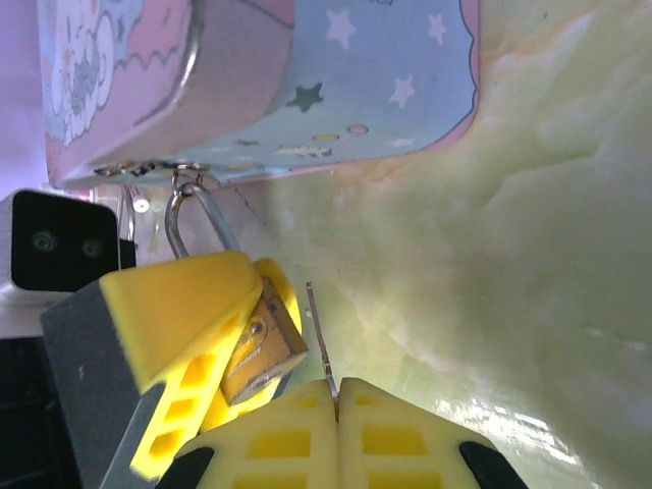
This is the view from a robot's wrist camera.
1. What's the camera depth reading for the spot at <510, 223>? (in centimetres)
9.5 centimeters
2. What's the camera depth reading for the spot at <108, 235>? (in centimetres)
17.6 centimeters
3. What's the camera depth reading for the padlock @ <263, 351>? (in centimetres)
10.6 centimeters
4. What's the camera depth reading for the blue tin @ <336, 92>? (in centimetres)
7.5 centimeters
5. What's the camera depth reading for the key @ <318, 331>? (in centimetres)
15.0 centimeters
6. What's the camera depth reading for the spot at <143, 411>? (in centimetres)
9.2 centimeters
